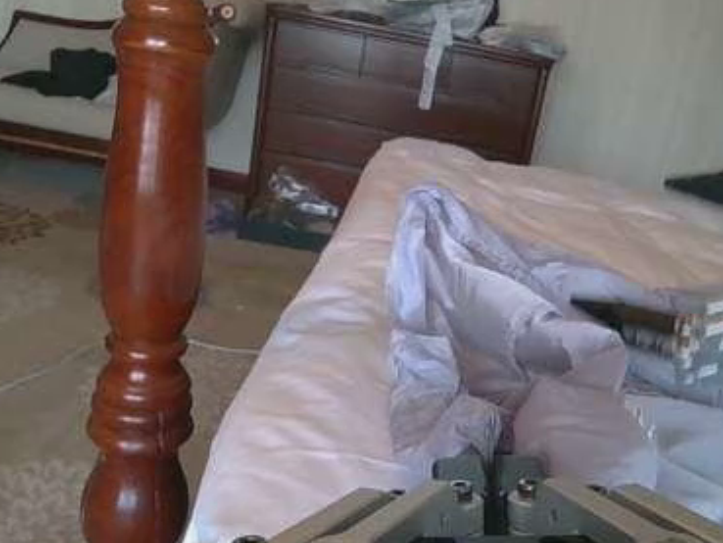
Depth to the spot at pixel (x=73, y=189), please. Use feet. Digits only.
=> 11.1
Let me know the depth of the spot at pixel (x=34, y=279). Use feet. Digits only.
=> 7.7
Give me the depth of the spot at pixel (x=145, y=87). Use feet. Digits only.
=> 2.3
